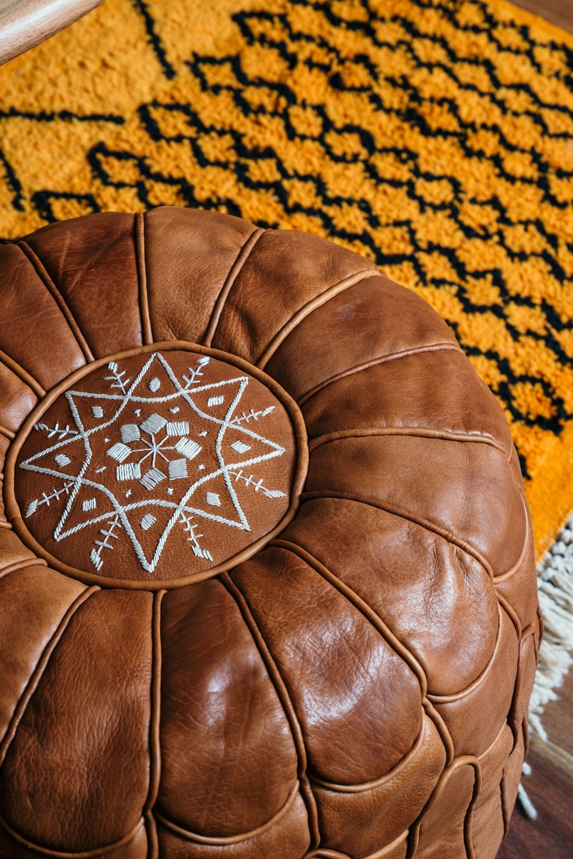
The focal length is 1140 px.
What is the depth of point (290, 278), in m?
0.843
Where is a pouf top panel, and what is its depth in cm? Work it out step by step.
Pixel: (158, 466)
Edge pixels: (14, 502), (302, 430)
Span in pixels = sqrt((302 - 14)**2 + (502 - 430)**2) = 297 px
True span ~ 20.0 cm
Distance from the camera = focal length * true span / span in pixels = 1140 * 20.0 / 297 = 76.8 cm
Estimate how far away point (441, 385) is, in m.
0.799
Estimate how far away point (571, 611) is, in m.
0.988
